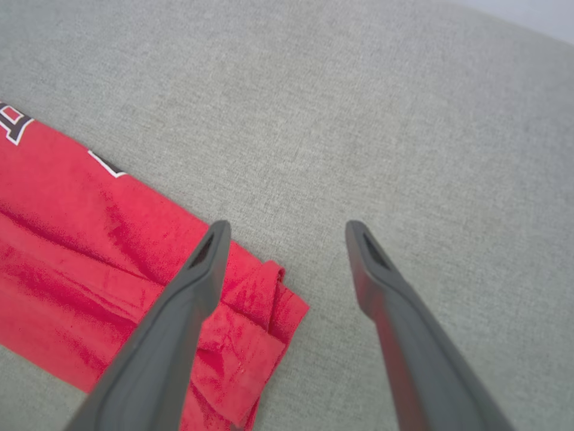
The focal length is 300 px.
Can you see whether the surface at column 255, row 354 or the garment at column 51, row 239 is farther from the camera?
It's the garment at column 51, row 239.
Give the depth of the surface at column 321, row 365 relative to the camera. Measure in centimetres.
It's about 18 centimetres away.
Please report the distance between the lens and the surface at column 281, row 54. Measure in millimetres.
Approximately 243 millimetres.
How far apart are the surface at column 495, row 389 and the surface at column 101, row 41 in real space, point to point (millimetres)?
Around 391 millimetres, point to point.
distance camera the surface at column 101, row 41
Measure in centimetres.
Its depth is about 24 centimetres.
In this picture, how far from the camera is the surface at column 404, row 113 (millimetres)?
Somewhere near 228 millimetres.
